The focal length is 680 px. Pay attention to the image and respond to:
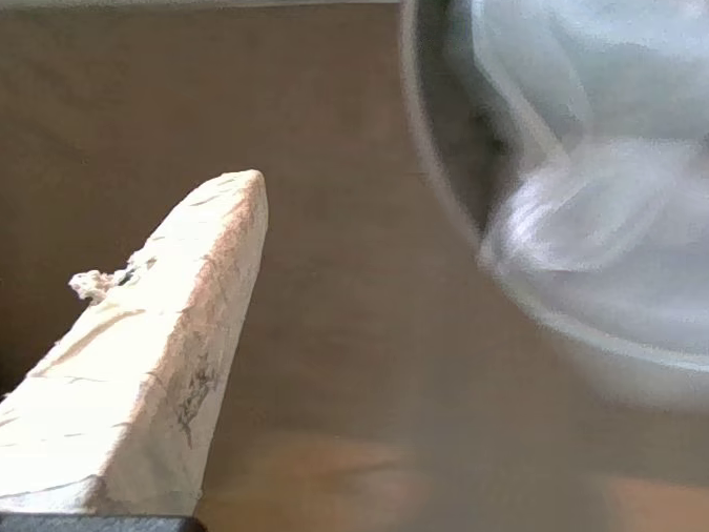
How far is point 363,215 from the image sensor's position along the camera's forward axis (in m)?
0.57

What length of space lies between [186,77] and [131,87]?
5.5cm

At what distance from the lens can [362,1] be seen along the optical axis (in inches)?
21.22

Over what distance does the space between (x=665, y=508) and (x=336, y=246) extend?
0.35 metres

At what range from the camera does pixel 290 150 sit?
58.5cm

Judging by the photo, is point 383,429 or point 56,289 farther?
point 56,289

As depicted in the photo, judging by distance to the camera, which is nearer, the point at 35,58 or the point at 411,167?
the point at 411,167

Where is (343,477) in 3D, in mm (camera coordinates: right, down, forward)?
(-6, 188, 624)

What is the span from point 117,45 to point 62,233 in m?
0.18

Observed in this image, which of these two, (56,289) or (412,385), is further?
(56,289)

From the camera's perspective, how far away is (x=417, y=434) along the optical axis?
588mm

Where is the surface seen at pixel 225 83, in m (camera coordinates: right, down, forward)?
(-0.107, -0.155, 0.595)

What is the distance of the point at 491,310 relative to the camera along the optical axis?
54.6 cm

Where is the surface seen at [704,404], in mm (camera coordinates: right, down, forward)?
(276, 111, 503)

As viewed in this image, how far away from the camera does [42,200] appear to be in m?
0.69

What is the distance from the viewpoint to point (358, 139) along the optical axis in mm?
560

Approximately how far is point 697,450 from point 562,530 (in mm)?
132

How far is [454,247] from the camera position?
1.796 feet

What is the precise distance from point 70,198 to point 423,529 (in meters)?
0.44

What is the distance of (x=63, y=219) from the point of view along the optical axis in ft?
2.24

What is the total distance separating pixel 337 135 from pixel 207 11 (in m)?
0.15
